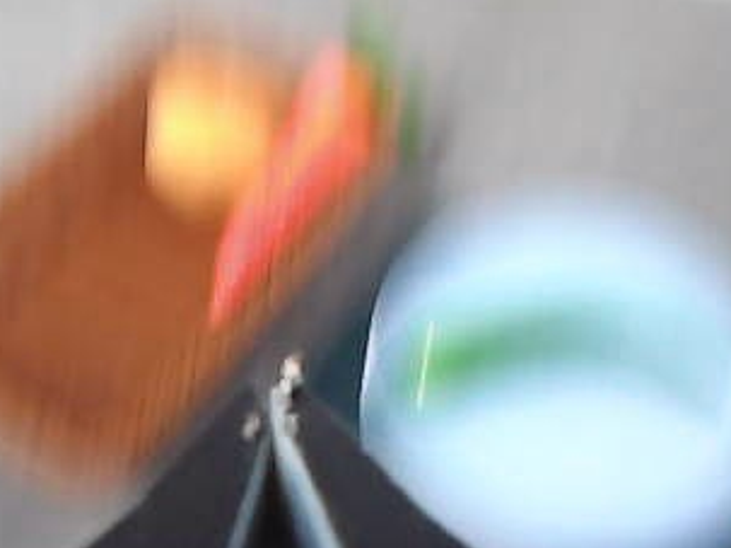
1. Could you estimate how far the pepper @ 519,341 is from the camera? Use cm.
Roughly 59 cm.
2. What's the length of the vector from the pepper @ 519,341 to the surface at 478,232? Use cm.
Roughly 8 cm.
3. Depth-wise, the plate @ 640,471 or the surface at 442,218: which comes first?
The plate @ 640,471.
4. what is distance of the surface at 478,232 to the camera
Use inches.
Roughly 25 in.
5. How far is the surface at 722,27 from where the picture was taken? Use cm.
Roughly 75 cm.
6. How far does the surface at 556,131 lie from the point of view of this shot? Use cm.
Roughly 70 cm.
